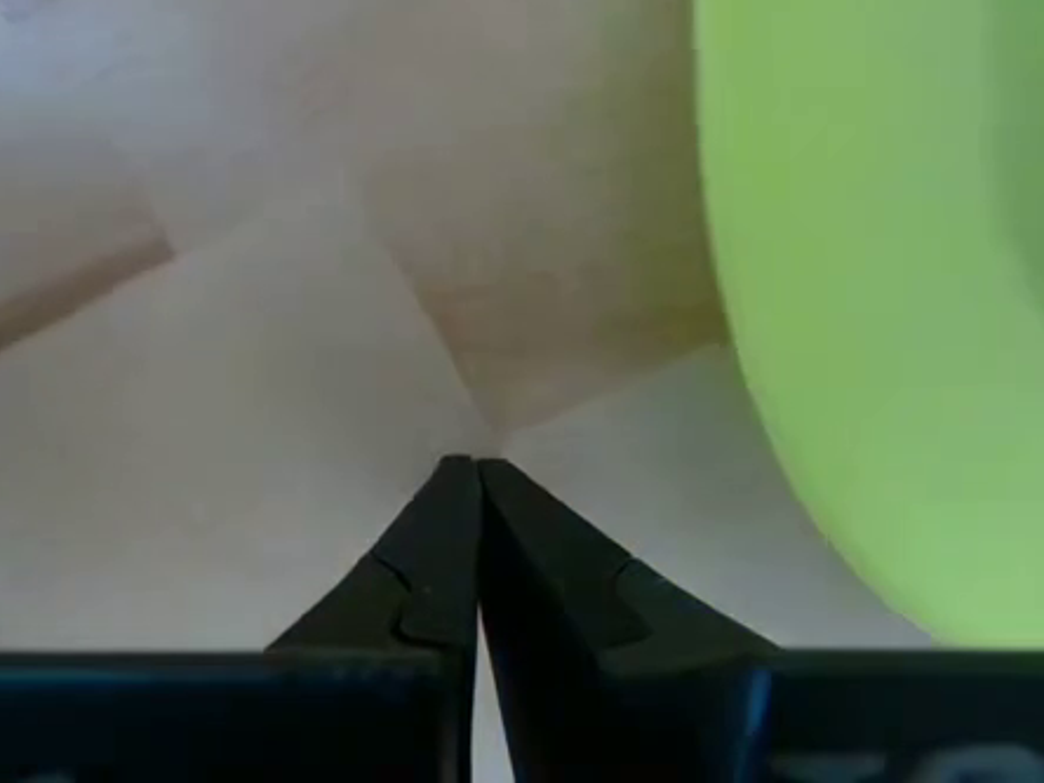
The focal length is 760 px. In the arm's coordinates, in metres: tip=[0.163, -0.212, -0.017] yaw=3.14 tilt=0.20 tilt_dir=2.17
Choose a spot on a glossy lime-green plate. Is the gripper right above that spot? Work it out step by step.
Glossy lime-green plate: pixel (934, 67)
Where the gripper would land: (485, 483)
Error right in the picture ≈ 0.051 m
Error up in the picture ≈ 0.057 m
Picture right, in the arm's axes = (cos(yaw), sin(yaw)) = (cos(3.14), sin(3.14)) = (-1.000, 0.002)
Picture up, in the arm's axes = (-sin(yaw), cos(yaw)) = (-0.002, -1.000)
Move = error right × picture right + error up × picture up = 0.051 × (-1.000, 0.002) + 0.057 × (-0.002, -1.000) = (-0.051, -0.057) m
New position = tip + move = (0.163, -0.212) + (-0.051, -0.057) = (0.112, -0.269) m
Distance to move = √((-0.051)² + (-0.057)²) = 0.076 m
Lined up (within 0.02 m)? 0.076 ≥ 0.02, so no
